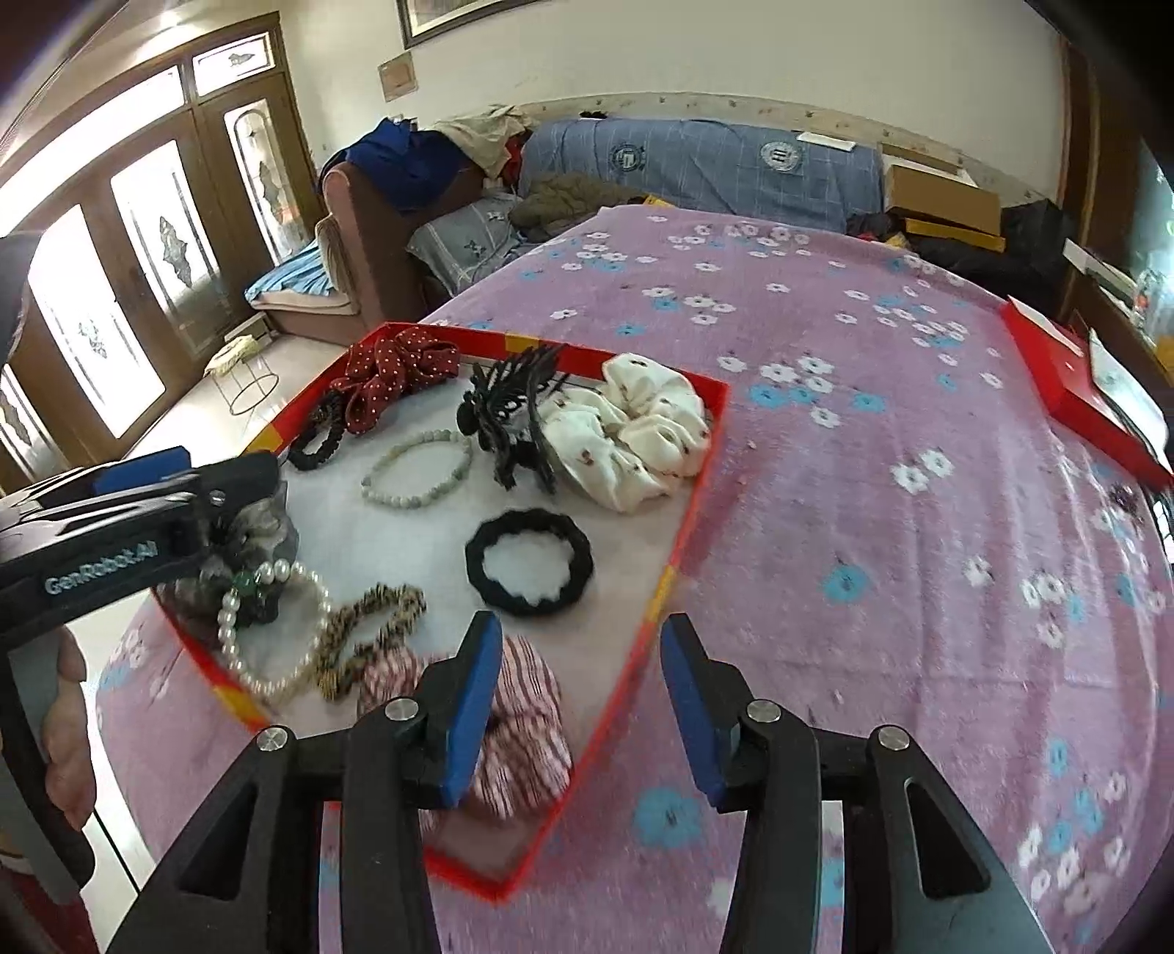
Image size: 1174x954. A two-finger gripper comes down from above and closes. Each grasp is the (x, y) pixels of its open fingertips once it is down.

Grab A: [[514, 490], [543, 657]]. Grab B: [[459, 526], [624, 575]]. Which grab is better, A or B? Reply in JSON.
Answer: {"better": "B", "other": "blocked"}

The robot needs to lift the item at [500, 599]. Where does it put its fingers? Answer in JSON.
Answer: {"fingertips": [[451, 595], [612, 545]]}

